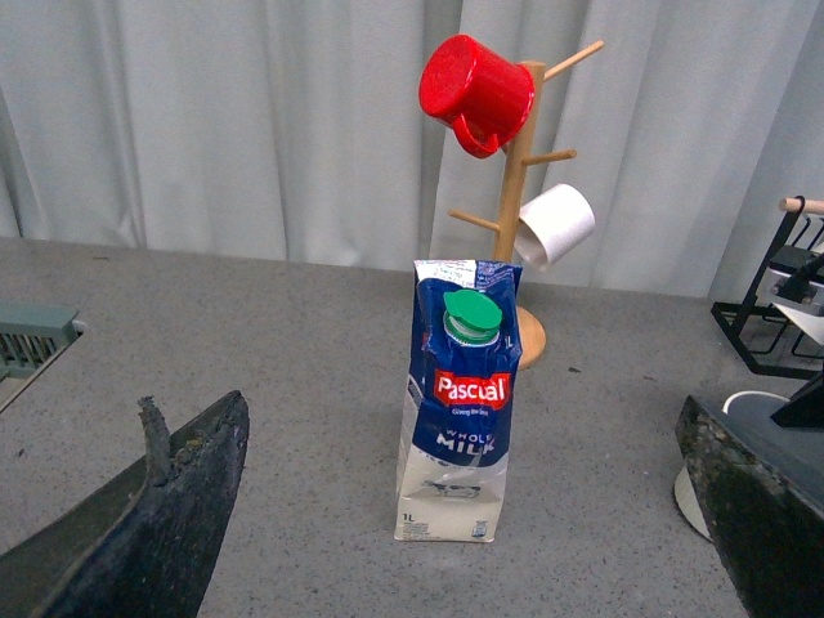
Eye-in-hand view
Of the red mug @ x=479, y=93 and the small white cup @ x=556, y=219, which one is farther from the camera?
the small white cup
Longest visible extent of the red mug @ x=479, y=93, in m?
approx. 0.094m
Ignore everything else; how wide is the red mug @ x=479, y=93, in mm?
approx. 66mm
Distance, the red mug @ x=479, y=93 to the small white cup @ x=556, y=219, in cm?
approx. 16.5cm
